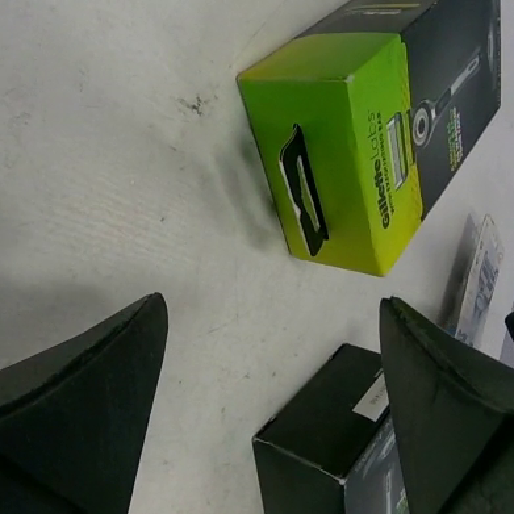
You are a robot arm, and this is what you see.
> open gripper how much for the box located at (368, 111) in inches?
The estimated width of the box located at (368, 111) is 4.1 in.
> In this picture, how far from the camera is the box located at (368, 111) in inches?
The z-distance from the camera to the box located at (368, 111) is 8.0 in.
